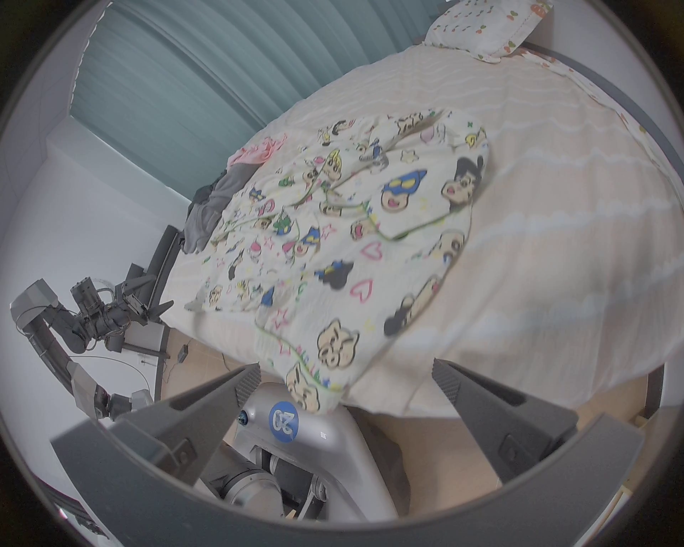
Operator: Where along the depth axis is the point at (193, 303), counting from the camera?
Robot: 37.1 centimeters
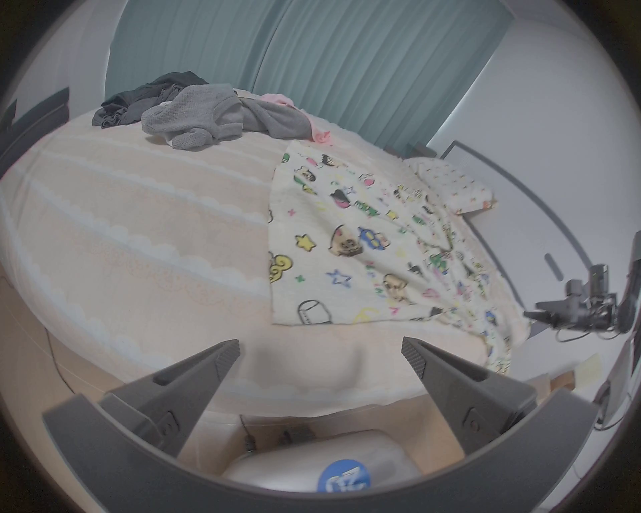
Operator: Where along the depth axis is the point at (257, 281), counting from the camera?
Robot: 13.6 centimeters
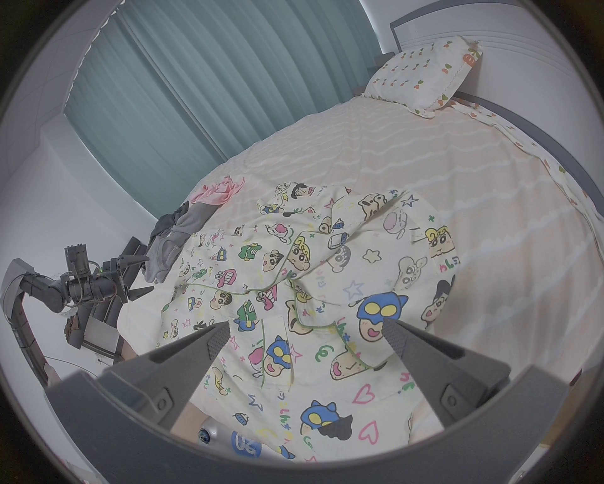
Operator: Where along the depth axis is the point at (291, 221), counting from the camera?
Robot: 30.3 centimeters
